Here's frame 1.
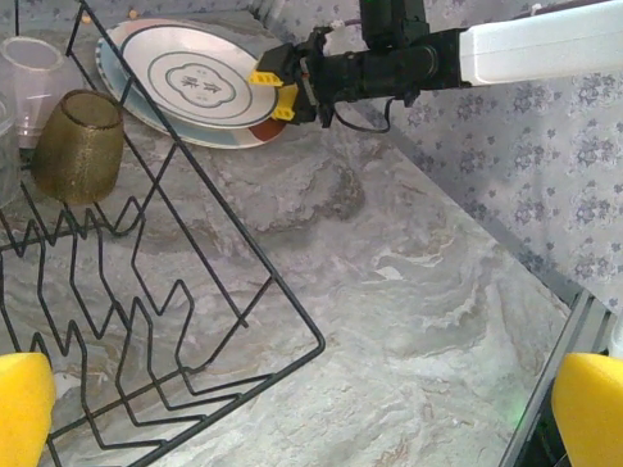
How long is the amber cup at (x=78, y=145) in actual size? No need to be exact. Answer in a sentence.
At full length, the amber cup at (x=78, y=145) measures close to 10cm.

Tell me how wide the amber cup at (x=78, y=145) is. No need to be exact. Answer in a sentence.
In reality, the amber cup at (x=78, y=145) is 7cm wide.

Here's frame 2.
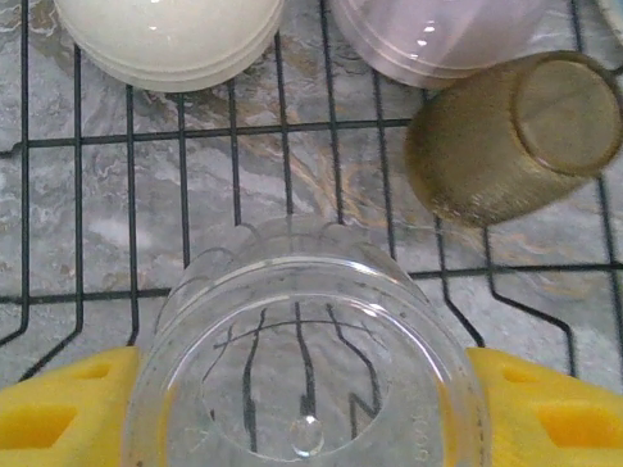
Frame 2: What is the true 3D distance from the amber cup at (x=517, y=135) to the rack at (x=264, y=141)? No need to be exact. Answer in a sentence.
Between the amber cup at (x=517, y=135) and the rack at (x=264, y=141), the distance is 14cm.

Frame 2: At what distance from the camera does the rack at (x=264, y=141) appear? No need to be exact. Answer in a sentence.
The rack at (x=264, y=141) lies at roughly 28cm from the camera.

